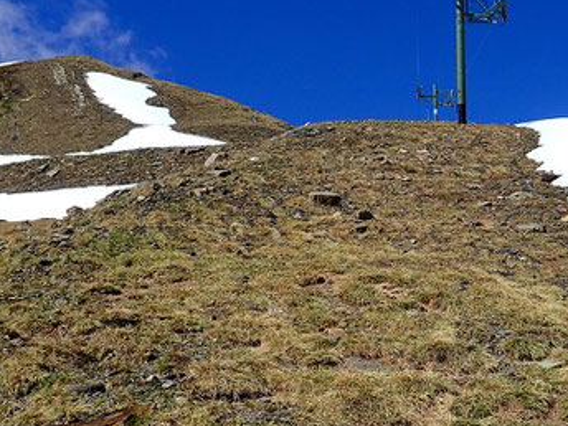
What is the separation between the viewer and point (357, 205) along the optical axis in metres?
12.8

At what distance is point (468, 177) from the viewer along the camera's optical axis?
14477mm

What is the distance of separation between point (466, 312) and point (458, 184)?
282 inches

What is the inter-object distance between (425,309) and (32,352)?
4715 millimetres

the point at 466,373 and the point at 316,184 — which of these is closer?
the point at 466,373

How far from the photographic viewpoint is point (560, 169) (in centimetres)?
1443

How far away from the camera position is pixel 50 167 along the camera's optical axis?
33.1m

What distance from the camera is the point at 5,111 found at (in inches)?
1985

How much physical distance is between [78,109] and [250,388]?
4551cm

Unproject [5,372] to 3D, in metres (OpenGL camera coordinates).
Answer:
(-2.82, -1.66, -6.83)

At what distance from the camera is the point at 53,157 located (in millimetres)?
35467

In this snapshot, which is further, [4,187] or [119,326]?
[4,187]

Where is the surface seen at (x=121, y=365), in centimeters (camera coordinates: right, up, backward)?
(-170, -166, -685)

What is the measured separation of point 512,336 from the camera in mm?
6763

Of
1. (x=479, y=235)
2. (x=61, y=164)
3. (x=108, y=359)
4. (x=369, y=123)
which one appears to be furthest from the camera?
(x=61, y=164)

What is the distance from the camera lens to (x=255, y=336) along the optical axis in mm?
7351

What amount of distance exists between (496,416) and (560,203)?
862cm

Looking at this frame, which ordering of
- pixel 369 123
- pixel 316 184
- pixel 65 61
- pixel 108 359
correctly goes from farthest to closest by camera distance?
pixel 65 61 → pixel 369 123 → pixel 316 184 → pixel 108 359

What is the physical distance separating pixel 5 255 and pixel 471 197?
9363 millimetres

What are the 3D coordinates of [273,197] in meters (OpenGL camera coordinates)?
(-0.15, 0.37, -13.54)

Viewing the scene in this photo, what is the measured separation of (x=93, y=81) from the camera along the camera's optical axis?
55.1m

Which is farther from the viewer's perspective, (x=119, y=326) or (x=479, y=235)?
(x=479, y=235)

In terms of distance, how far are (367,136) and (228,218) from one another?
7791mm
